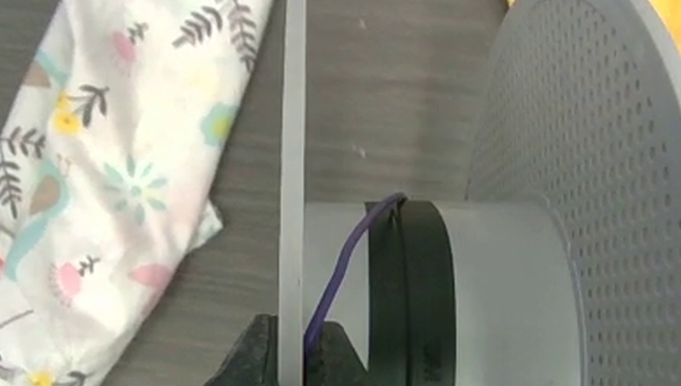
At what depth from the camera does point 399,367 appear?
6.29 inches

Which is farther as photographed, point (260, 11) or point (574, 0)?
point (260, 11)

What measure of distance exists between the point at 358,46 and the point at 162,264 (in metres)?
0.163

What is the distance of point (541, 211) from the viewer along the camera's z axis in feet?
0.620

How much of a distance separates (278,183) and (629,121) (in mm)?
308

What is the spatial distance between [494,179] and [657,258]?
9.9 cm

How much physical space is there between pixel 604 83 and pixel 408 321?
0.063 metres

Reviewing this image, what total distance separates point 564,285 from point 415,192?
0.826ft

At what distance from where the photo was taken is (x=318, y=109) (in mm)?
430

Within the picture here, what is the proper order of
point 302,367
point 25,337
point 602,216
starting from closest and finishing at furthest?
point 302,367 → point 602,216 → point 25,337

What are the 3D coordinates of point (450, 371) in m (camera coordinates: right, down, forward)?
(0.024, 0.039, 0.163)

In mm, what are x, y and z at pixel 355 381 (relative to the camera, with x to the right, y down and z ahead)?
(2, 26, 103)

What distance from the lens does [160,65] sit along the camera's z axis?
42.4cm

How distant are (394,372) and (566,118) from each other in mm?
69

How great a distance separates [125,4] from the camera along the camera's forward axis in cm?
41.8

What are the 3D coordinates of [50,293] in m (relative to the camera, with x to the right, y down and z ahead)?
(-0.151, 0.052, 0.383)

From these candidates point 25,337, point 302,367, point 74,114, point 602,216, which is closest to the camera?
point 302,367

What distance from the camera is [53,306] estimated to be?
38.0cm

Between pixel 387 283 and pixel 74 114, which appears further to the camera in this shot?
pixel 74 114

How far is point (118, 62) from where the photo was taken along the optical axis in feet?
1.363

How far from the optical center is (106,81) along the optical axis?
40.8cm

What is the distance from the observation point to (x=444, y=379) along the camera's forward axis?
0.533 feet

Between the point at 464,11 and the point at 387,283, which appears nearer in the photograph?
the point at 387,283
